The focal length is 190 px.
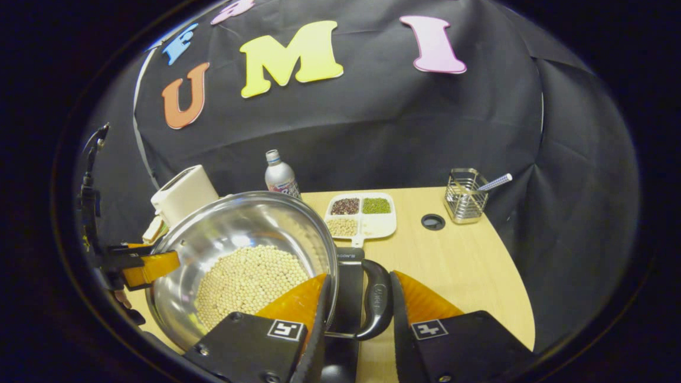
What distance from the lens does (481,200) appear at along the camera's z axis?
299mm

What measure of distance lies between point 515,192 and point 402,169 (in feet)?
1.705

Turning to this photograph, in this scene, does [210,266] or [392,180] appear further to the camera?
[392,180]

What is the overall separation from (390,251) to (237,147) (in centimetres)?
64.9

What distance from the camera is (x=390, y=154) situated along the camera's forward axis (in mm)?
576

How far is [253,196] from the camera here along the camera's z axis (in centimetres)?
23.6

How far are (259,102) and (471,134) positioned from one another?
0.708m

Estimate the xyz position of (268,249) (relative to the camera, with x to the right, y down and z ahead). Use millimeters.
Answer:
(-96, 85, 226)

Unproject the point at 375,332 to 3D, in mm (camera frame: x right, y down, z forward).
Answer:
(18, 92, 78)

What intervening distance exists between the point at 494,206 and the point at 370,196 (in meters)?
0.569

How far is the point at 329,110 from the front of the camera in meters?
0.530

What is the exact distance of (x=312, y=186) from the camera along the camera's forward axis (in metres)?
0.682

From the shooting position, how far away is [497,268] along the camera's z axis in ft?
0.713

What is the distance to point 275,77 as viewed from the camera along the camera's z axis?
1.591 ft

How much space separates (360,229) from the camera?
0.372 metres

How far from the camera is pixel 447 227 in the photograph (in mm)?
341

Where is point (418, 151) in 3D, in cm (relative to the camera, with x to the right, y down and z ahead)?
(24.5, -14.8, 55.1)

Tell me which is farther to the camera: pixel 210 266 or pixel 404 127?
pixel 404 127

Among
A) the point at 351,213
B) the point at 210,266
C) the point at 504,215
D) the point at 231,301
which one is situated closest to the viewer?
the point at 231,301

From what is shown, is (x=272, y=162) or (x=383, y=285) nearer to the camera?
(x=383, y=285)

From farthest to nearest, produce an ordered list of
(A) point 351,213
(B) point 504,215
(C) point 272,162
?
(B) point 504,215 → (A) point 351,213 → (C) point 272,162

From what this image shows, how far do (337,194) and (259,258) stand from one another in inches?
13.49

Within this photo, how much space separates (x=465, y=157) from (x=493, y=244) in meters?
0.375
